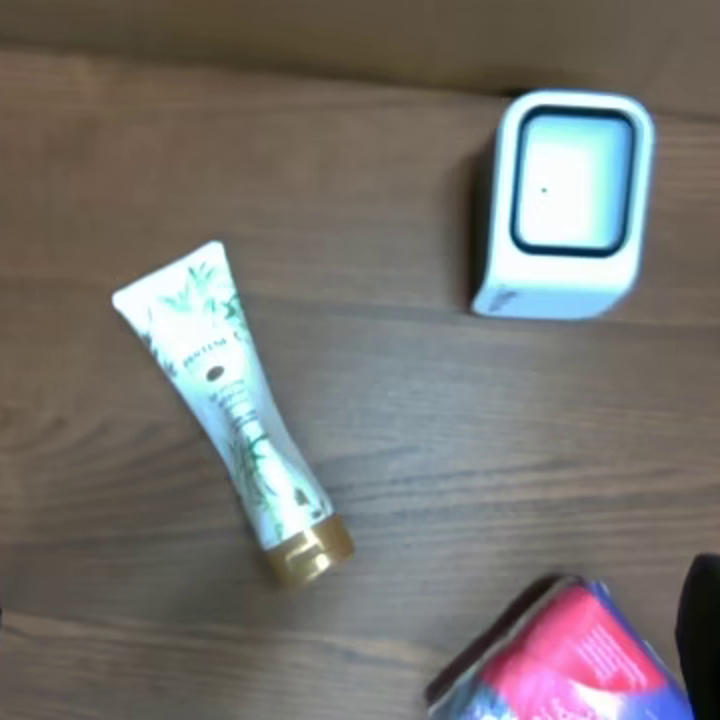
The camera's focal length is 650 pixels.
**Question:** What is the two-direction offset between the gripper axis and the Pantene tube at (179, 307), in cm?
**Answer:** 9.0 cm to the left and 7.3 cm down

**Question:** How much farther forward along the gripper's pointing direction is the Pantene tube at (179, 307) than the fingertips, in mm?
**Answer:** 303 mm

